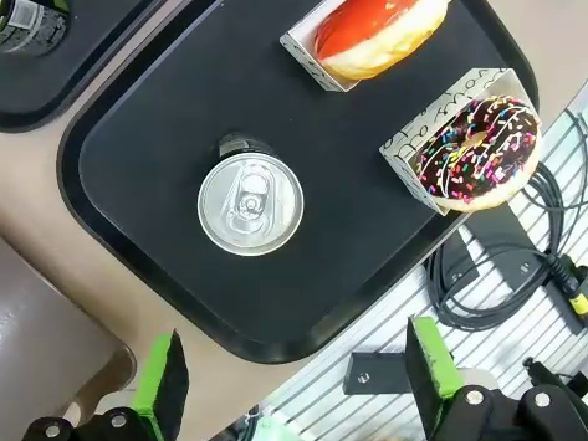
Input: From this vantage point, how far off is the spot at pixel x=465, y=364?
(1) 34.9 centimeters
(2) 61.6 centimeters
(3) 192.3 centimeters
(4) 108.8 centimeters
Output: (2) 61.6 centimeters
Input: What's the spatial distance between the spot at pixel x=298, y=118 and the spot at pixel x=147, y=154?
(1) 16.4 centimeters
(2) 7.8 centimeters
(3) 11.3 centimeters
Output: (3) 11.3 centimeters
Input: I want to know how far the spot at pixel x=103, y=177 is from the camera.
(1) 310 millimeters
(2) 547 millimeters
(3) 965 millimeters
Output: (1) 310 millimeters
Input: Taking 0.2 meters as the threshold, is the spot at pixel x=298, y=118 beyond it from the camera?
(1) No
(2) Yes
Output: (2) Yes
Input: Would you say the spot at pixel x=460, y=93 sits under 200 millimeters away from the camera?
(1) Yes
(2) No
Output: (2) No
